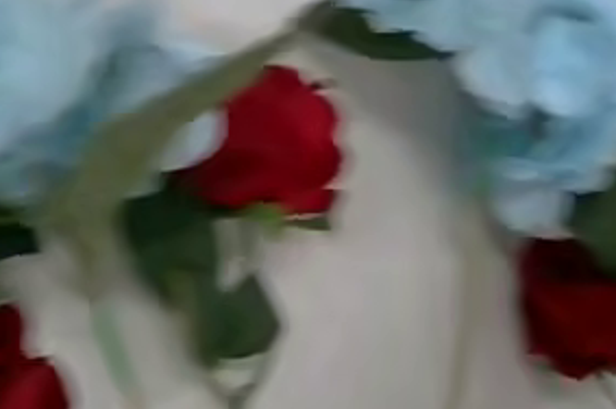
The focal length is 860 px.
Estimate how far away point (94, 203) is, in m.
0.29
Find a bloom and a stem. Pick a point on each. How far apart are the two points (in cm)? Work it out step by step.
Bloom: at (281, 138), depth ≈ 35.4 cm
Stem: at (105, 327), depth ≈ 35.6 cm
Gap across the image ≈ 10.8 cm
Depth gap = 35.6 - 35.4 = 0.2 cm
Distance = √(gap across the image² + depth gap²) = √(10.8² + 0.2²) = 10.8 cm
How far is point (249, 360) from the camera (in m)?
0.39
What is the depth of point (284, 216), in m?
0.37
